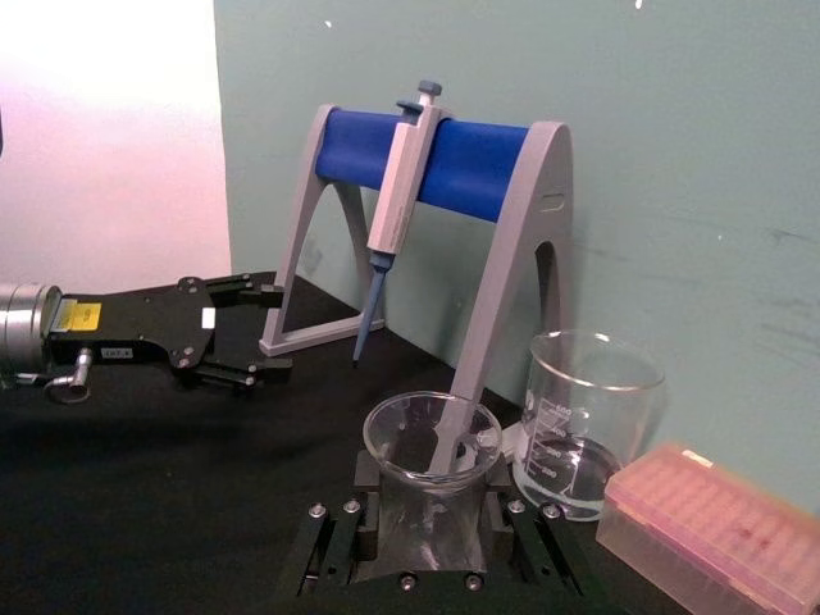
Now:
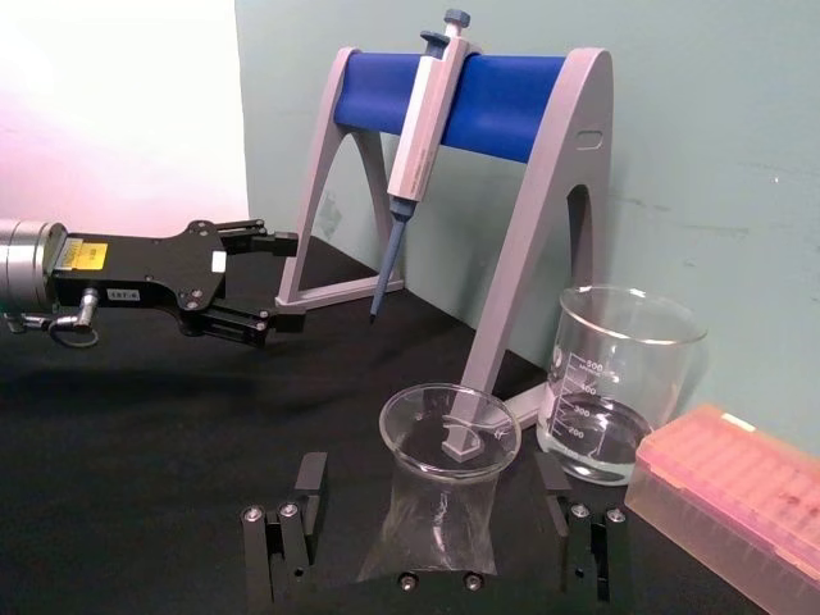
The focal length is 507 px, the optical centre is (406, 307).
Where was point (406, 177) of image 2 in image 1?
[385, 232]
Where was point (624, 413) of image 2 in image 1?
[594, 449]
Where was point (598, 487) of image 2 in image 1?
[572, 523]
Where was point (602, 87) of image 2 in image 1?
[563, 156]
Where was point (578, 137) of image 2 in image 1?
[542, 200]
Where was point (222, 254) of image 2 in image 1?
[211, 310]
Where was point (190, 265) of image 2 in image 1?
[181, 323]
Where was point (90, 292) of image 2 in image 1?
[84, 352]
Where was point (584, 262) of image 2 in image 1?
[553, 308]
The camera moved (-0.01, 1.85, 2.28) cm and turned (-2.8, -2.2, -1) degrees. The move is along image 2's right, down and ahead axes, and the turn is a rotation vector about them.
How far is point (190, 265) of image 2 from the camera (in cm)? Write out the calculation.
Same point in image 1: (181, 323)
Lens distortion: small
Without the rotation = (181, 323) rotated by (2.8, 2.2, 1) degrees = (204, 294)
Parallax in y = 294 − 265 = 29 px
Pixels from centre = 294 − 307 = -13 px
Depth = (focal length × move down − pixels from centre × move ahead) / parallax = (507 × 1.85 − (-13) × 2.28) / 29 = (937.95 − (-29.64)) / 29 = 967.59 / 29 = 33.4 cm
